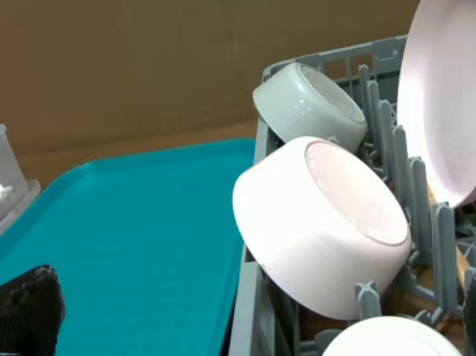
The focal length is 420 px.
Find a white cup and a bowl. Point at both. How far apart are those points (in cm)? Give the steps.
White cup: pixel (321, 221), depth: about 22.3 cm
Bowl: pixel (466, 60), depth: about 32.4 cm
Difference across the image: about 16.3 cm
Depth difference = 32.4 - 22.3 = 10.1 cm
Total distance = sqrt(difference across the image^2 + depth difference^2) = sqrt(16.3^2 + 10.1^2) = 19.2 cm
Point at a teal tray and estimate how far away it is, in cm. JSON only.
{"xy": [128, 225], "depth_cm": 46.5}
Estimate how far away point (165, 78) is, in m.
0.65
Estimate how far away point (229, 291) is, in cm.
34.1
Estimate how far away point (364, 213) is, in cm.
24.3
